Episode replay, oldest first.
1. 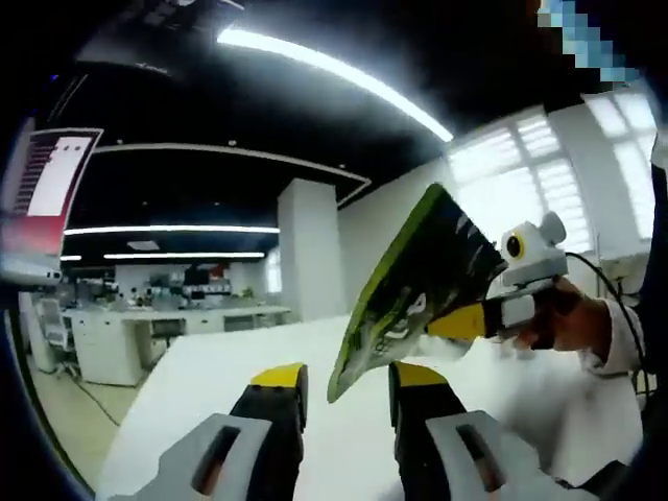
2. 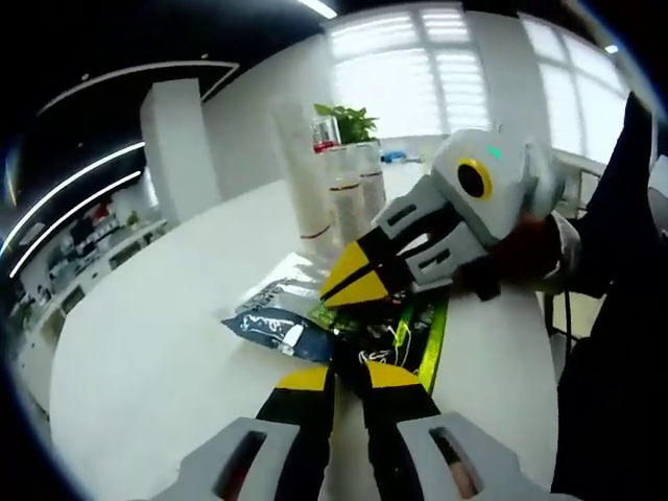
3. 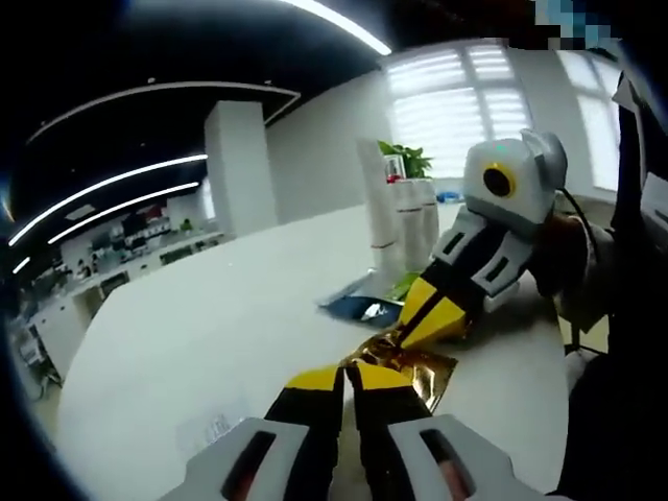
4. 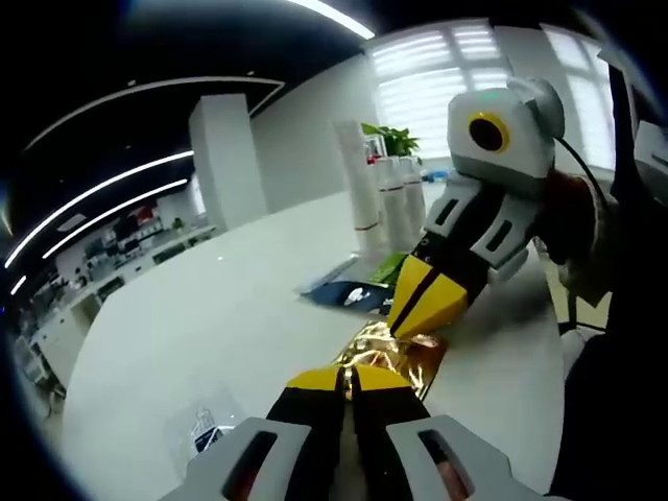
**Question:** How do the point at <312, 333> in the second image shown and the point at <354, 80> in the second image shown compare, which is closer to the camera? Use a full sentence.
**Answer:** Depth-wise, of the point at <312, 333> in the second image shown and the point at <354, 80> in the second image shown, the nearer is the point at <312, 333> in the second image shown.

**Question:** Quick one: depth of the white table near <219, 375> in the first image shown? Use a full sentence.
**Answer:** The photo places the white table near <219, 375> in the first image shown at a depth of 0.35m.

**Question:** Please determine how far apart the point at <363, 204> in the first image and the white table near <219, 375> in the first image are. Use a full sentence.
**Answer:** distance from the point at <363, 204> in the first image to the white table near <219, 375> in the first image is roughly 3.80m

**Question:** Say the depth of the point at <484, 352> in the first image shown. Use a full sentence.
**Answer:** From where the picture was taken, the point at <484, 352> in the first image shown is about 0.33m away.

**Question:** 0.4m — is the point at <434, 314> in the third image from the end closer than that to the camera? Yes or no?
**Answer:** Yes

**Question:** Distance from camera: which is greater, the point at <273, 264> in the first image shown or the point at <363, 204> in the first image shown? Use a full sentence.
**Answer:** In terms of distance to the camera, between the point at <273, 264> in the first image shown and the point at <363, 204> in the first image shown the larger belongs to the point at <273, 264> in the first image shown.

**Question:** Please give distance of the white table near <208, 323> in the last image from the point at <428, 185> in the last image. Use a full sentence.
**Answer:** Measured in 3D, the distance from the white table near <208, 323> in the last image to the point at <428, 185> in the last image is 1.08m.

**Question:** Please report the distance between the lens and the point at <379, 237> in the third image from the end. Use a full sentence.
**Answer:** From where the picture was taken, the point at <379, 237> in the third image from the end is about 0.16m away.

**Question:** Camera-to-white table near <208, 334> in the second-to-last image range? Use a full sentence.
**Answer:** The camera sees the white table near <208, 334> in the second-to-last image at a depth of 0.21m.

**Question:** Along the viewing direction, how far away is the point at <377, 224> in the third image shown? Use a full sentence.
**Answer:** The camera is separated from the point at <377, 224> in the third image shown by 0.30m.

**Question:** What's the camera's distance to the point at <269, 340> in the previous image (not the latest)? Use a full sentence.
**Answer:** Judging by eye, the point at <269, 340> in the previous image (not the latest) is 0.19m from the camera.

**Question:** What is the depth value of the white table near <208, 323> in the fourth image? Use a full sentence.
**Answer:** The range from the camera to the white table near <208, 323> in the fourth image is 0.21m.

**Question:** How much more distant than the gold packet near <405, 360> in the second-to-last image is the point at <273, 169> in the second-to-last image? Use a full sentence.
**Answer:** Measured from the camera, the point at <273, 169> in the second-to-last image sits behind the gold packet near <405, 360> in the second-to-last image by 3.60m.

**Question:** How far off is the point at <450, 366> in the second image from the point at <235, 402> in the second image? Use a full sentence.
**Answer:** The segment joining the point at <235, 402> in the second image and the point at <450, 366> in the second image has a length of 0.14m.

